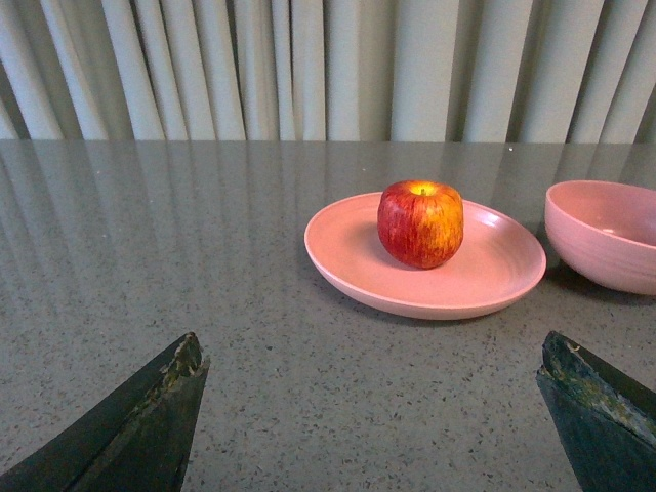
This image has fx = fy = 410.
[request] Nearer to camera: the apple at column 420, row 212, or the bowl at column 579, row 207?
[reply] The apple
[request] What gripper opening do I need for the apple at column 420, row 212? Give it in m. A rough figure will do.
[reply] 0.07 m
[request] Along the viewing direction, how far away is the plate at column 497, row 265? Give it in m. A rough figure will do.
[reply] 0.34 m
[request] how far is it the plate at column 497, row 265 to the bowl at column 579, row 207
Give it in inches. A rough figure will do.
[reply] 4 in
